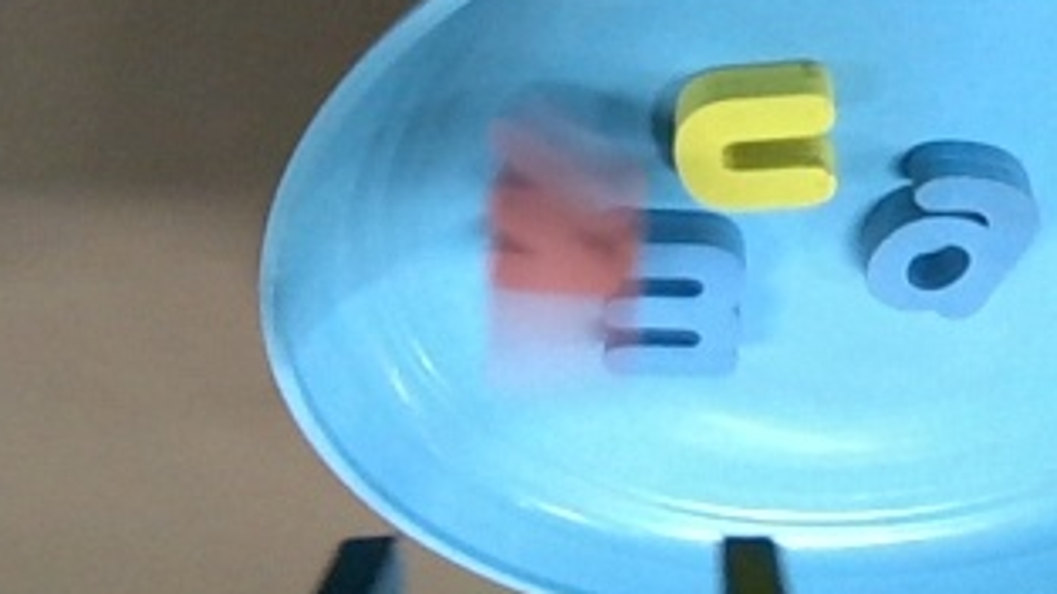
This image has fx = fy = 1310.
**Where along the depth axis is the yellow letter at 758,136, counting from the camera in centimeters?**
19.1 cm.

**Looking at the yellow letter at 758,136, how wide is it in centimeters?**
2.5 cm.

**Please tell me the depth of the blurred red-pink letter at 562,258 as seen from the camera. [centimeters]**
20.4 cm.

